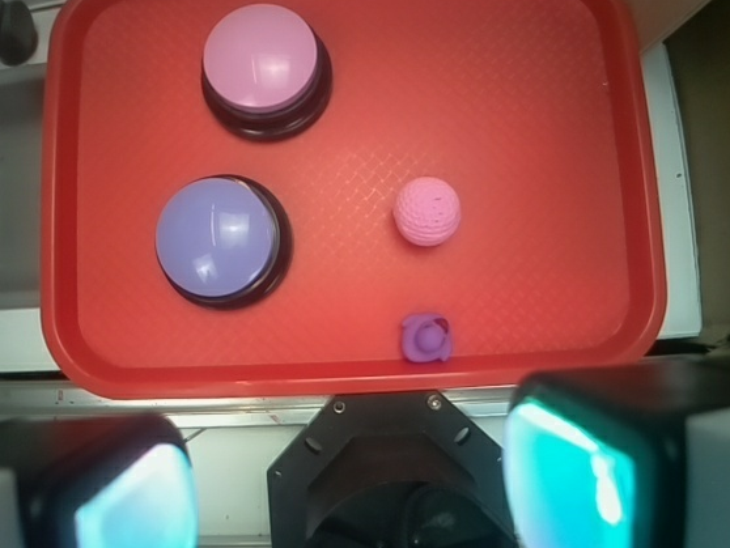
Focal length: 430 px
Prompt: The blue-purple domed button at column 220, row 239 — depth? I need it in centimeters. A rough figure will do. Write numbers in words.
Response: Twenty-six centimetres.

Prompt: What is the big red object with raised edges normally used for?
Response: Carrying or holding things

Prompt: Range to the pink button at column 263, row 67? I need it in centimeters. A rough figure will do. Write numbers in words.
Response: Twenty-seven centimetres.

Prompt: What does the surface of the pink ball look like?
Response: It is covered in small bumps or dimples.

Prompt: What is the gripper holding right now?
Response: Nothing

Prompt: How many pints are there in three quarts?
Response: Six pints

